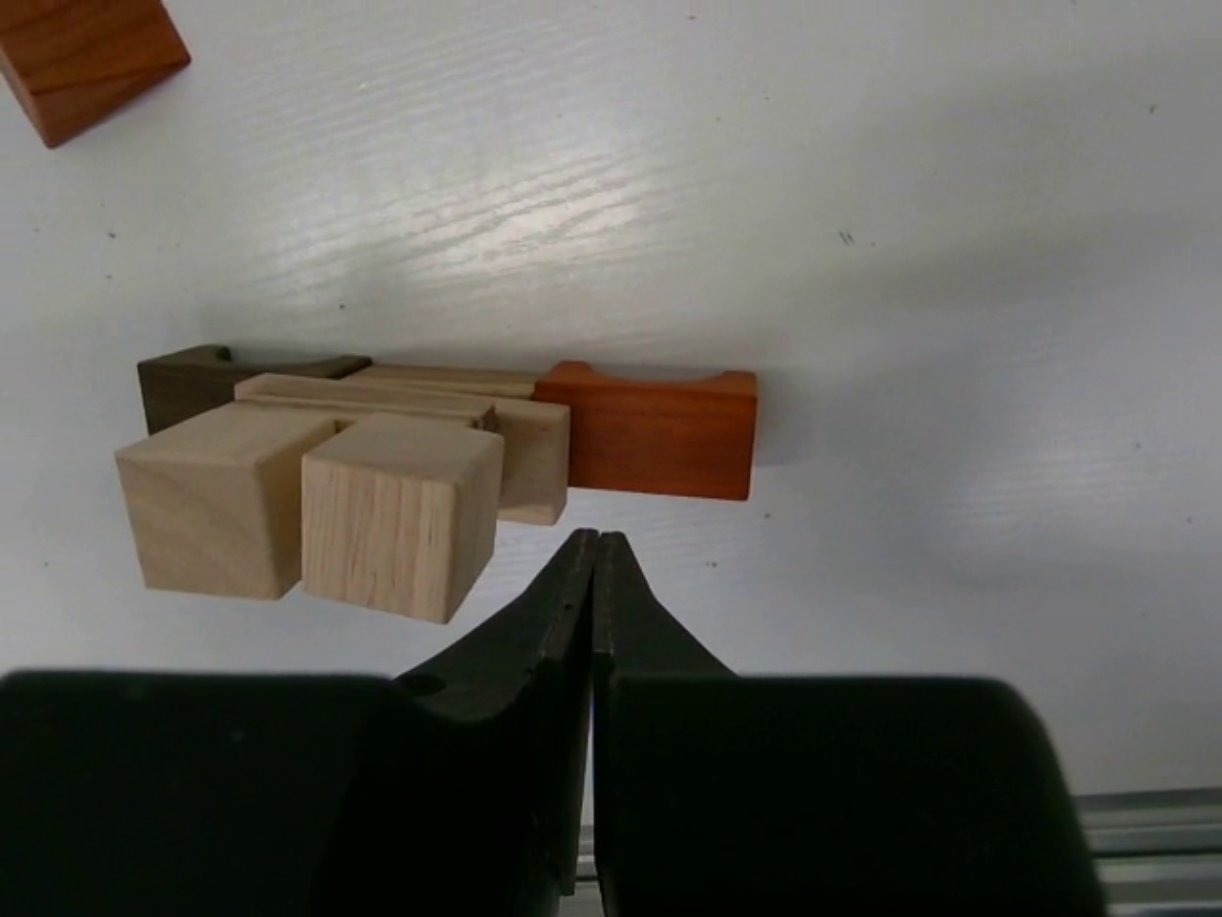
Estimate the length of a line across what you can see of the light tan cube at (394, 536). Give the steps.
True size ≈ 3.9 cm
Endpoints: (386, 610), (408, 418)
Size in the image = √((408 − 386)² + (610 − 418)²) = 193 px
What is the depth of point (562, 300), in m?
0.222
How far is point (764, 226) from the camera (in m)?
0.207
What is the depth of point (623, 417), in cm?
20.0
